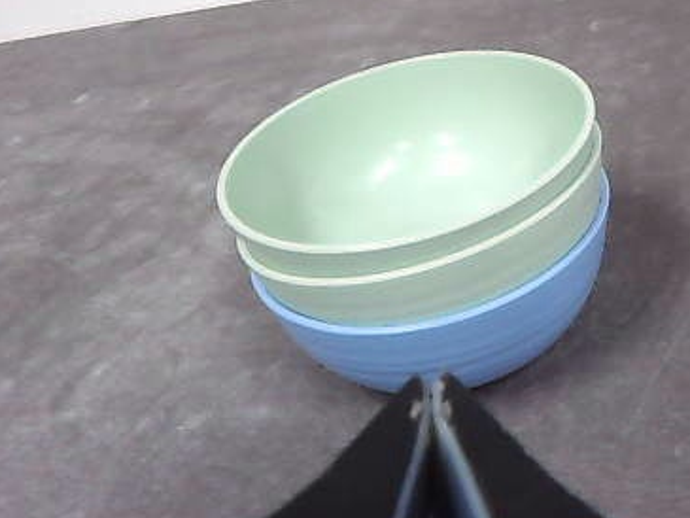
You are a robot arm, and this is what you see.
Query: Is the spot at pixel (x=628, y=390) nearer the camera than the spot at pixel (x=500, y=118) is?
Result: Yes
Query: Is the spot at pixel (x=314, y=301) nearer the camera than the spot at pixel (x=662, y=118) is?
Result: Yes
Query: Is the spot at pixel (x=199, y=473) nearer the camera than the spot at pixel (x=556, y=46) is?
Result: Yes
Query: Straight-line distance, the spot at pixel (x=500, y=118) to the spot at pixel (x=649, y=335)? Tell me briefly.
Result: It comes to 4.3 inches.
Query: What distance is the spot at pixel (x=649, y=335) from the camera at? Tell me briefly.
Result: About 12.0 inches from the camera.
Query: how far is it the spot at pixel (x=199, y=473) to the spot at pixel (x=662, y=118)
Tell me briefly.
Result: Best guess: 11.3 inches.
